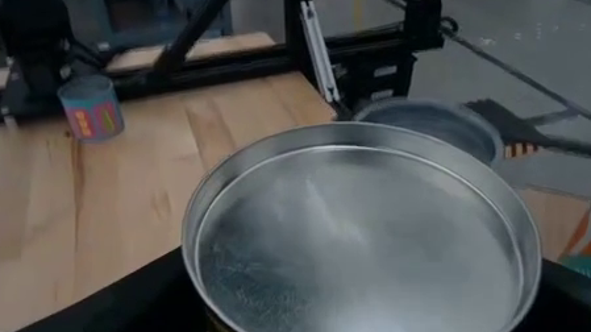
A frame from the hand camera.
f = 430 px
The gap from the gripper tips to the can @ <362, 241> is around 1.2 cm.
